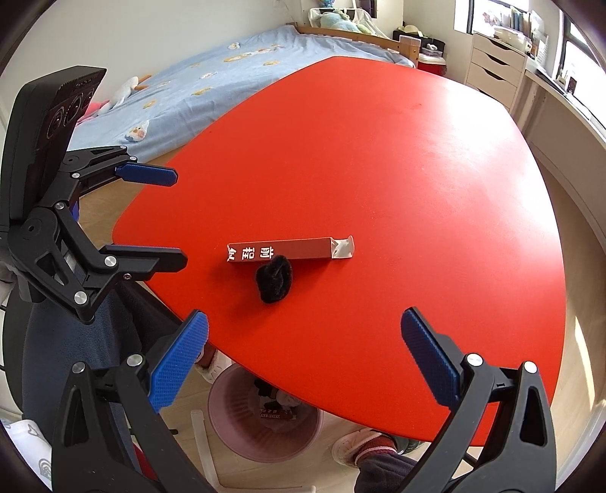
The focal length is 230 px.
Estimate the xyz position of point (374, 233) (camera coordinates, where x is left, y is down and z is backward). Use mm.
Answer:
(-58, -10, -184)

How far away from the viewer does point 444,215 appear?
0.187 meters

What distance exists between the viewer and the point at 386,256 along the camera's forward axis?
0.563ft

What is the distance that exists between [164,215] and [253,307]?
14.8cm

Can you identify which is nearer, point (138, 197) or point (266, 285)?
point (266, 285)

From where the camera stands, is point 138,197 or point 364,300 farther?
point 138,197

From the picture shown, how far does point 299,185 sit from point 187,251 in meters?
0.121

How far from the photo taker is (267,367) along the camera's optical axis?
13.6cm

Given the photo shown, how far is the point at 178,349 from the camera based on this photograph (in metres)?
0.079

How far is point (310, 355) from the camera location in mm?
138

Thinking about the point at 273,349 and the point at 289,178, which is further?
the point at 289,178

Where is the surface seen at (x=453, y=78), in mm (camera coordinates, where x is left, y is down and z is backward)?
(-1286, -1424, -1288)

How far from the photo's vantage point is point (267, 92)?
367mm

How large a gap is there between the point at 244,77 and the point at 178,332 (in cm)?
78.9

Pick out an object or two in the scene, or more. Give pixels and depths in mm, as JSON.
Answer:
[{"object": "bed", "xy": [212, 76], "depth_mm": 730}, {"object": "pink bin", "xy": [264, 413], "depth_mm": 466}]

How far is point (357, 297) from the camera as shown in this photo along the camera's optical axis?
0.157 meters

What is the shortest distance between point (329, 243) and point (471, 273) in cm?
12.3

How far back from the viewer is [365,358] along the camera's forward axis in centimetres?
13.4
